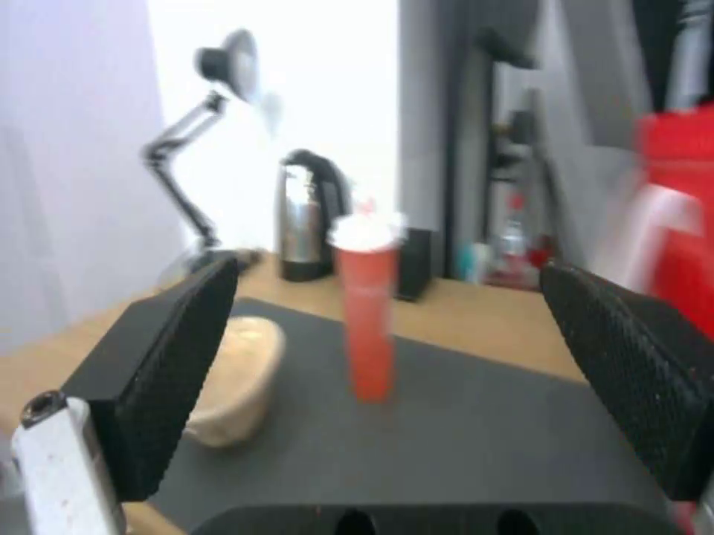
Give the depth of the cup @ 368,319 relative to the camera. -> 477 mm, roughly.
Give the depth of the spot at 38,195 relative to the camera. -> 1017 mm, roughly.
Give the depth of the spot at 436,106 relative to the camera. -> 1017 mm, roughly.
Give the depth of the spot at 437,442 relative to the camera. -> 447 mm, roughly.
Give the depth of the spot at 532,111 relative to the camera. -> 2266 mm, roughly.
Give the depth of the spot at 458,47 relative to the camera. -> 851 mm, roughly.
